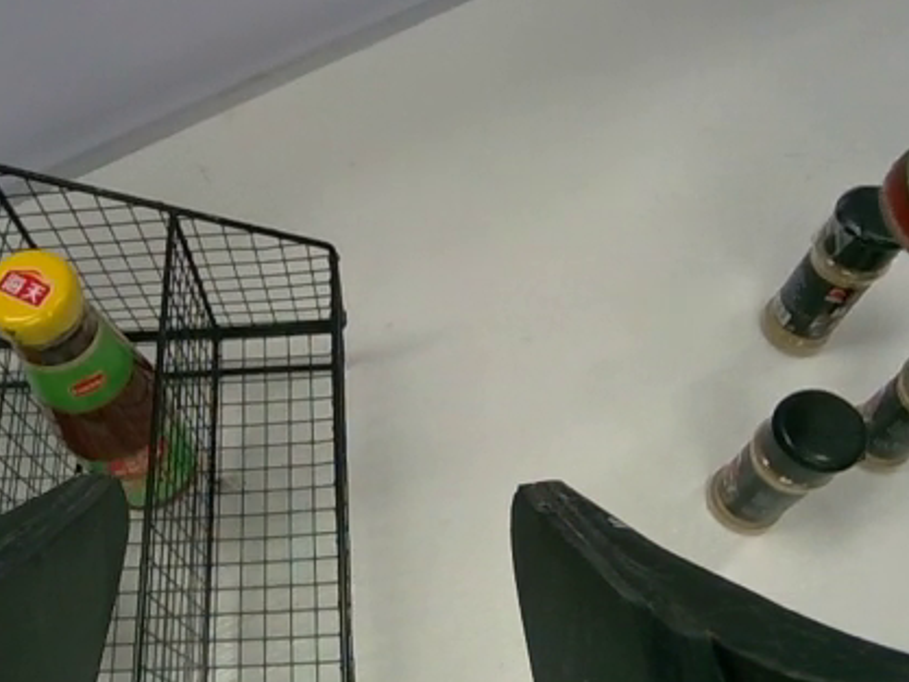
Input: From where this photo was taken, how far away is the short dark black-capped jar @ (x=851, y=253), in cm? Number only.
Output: 42.3
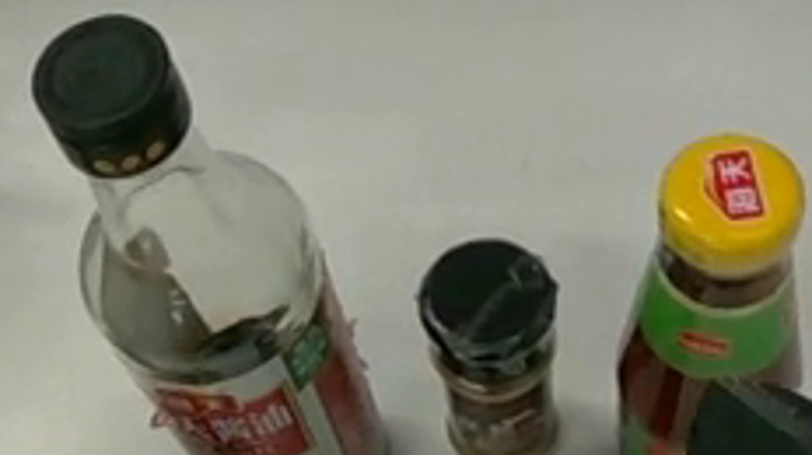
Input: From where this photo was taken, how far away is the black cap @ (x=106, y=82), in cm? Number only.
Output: 29.8
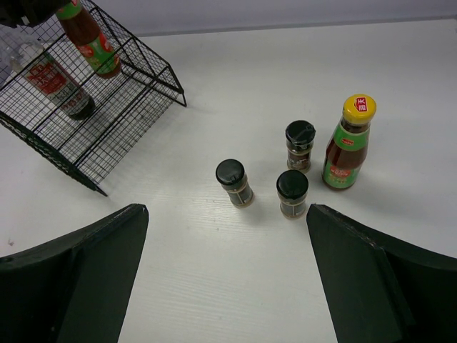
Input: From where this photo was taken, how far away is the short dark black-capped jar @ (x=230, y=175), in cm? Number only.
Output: 38.7
